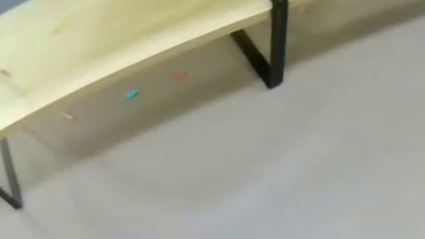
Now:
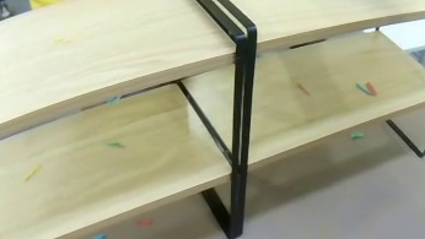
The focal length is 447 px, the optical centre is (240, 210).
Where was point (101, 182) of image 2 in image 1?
[132, 26]
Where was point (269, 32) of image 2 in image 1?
out of view
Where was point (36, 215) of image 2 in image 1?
[64, 65]
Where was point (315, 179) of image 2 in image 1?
[355, 29]
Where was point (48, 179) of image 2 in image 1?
[76, 30]
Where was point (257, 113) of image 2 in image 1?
out of view
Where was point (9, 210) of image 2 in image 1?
[35, 65]
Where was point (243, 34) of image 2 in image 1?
out of view
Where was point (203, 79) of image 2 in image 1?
out of view
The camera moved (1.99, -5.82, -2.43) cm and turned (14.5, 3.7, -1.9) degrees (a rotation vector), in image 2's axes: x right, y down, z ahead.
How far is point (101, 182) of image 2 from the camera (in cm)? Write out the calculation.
Match in image 1: (132, 26)
Lens distortion: too large to triangulate
Estimated depth ≈ 53.6 cm
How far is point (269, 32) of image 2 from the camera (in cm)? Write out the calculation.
Match in image 1: out of view, so can't triangulate
Estimated depth ≈ 42.5 cm
